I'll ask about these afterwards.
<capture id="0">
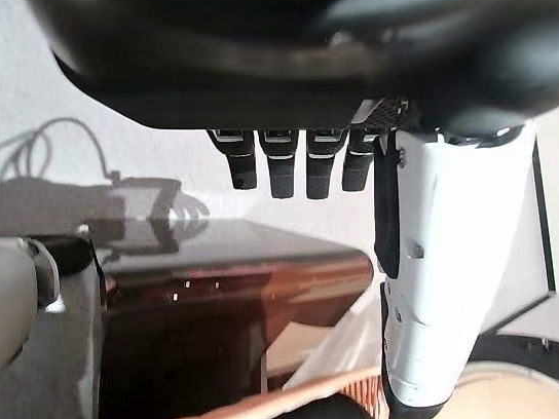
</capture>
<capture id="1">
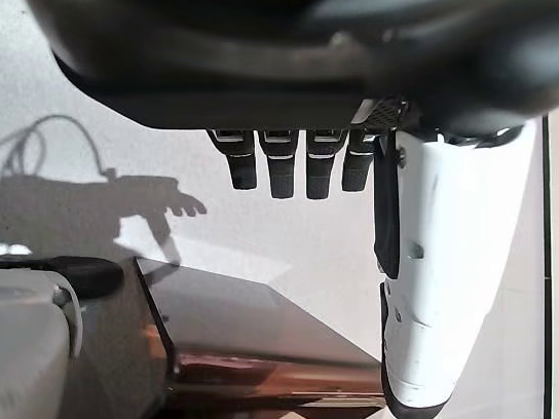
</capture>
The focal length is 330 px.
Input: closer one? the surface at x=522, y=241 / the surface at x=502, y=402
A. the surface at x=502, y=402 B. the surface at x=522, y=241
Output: A
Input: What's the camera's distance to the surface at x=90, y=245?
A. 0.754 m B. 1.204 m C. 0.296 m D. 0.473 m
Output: D
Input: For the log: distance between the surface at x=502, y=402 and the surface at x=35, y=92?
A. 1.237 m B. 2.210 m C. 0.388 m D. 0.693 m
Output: A
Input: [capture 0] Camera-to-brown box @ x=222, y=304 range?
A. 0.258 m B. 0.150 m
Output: A
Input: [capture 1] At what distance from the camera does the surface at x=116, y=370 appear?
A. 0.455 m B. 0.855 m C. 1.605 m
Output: A
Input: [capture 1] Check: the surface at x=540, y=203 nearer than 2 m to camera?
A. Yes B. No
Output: A
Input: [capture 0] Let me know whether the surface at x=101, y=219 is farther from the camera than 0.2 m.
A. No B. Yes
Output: B
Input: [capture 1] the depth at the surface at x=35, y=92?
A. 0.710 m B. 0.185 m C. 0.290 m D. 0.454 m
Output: D
